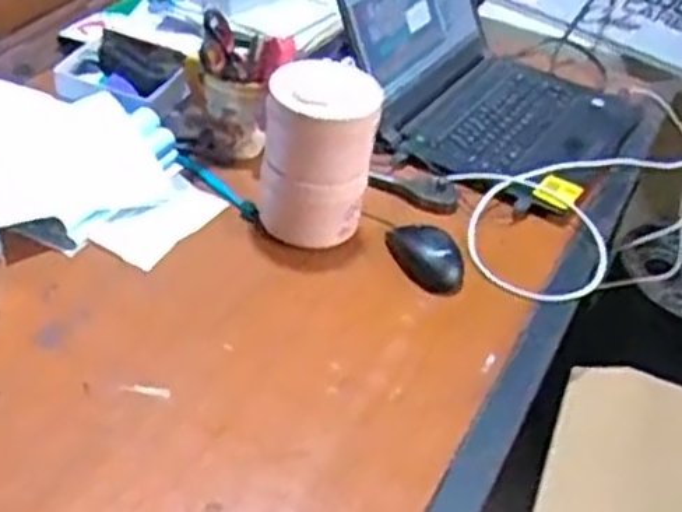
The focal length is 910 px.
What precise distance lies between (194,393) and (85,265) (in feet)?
0.677

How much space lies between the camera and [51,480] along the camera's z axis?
0.752 meters

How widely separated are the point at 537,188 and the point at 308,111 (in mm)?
338

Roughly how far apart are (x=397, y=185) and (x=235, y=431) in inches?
17.00

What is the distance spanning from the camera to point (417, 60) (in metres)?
1.312

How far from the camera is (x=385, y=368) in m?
0.871

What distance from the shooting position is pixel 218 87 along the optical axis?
3.598 ft

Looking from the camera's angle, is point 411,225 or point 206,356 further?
point 411,225

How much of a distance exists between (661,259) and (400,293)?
769mm

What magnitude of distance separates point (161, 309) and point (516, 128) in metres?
0.613

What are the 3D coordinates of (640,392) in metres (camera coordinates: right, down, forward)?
(0.338, 0.154, 1.046)

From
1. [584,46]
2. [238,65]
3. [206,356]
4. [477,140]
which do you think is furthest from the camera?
[584,46]

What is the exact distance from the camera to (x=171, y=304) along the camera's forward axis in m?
0.941

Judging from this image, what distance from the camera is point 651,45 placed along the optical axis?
5.016ft

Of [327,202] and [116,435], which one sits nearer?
[116,435]

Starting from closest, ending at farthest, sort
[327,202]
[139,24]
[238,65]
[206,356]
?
1. [206,356]
2. [327,202]
3. [238,65]
4. [139,24]

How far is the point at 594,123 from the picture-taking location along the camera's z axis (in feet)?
4.388

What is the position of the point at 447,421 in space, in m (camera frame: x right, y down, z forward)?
(0.095, 0.148, 0.820)

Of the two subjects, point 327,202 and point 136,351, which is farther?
point 327,202

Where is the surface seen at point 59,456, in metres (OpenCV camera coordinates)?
(-0.242, 0.172, 0.774)

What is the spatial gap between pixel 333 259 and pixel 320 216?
0.166 ft

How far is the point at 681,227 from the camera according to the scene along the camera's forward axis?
1609mm

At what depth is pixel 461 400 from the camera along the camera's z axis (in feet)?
2.765
